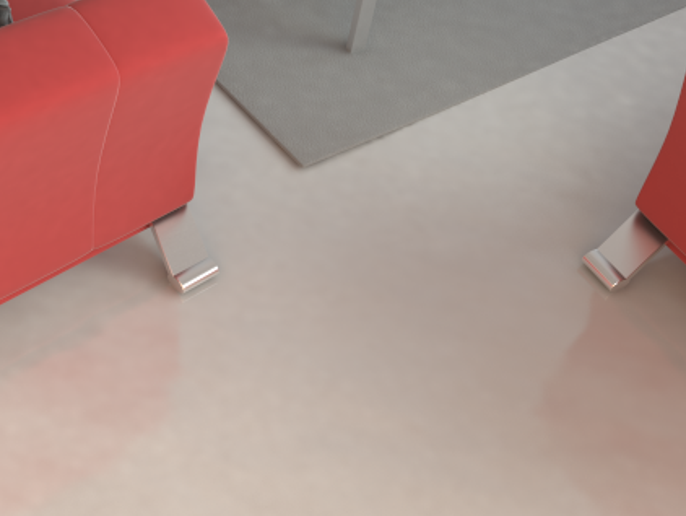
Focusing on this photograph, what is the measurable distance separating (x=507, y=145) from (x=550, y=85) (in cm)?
28

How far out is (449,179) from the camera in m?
3.42

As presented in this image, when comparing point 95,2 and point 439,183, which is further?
point 439,183

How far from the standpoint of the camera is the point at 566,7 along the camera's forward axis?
396 cm

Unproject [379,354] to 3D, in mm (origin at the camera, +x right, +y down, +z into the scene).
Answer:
(73, 198, 3030)

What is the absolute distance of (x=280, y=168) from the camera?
11.0 feet

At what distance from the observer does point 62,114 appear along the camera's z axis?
247 cm

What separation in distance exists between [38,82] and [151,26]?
268mm

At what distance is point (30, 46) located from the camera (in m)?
2.44

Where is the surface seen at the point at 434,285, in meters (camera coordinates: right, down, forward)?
(0.20, 0.06, 3.19)

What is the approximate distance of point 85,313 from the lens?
296cm

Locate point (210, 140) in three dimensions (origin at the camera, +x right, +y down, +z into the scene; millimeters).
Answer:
(-311, -275, 3379)

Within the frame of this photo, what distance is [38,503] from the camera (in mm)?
2639

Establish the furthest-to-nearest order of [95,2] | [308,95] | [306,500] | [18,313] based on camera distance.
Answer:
1. [308,95]
2. [18,313]
3. [306,500]
4. [95,2]

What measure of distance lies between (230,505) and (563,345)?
0.84 metres

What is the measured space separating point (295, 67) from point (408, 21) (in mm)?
382

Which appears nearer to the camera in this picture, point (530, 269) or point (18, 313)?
point (18, 313)

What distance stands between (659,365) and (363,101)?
95 centimetres

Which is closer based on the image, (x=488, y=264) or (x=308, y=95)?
(x=488, y=264)

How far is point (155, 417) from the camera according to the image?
2.82 meters

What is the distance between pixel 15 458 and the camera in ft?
8.84

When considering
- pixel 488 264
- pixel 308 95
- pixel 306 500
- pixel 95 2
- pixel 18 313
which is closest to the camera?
pixel 95 2

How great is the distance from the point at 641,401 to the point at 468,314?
0.39 m
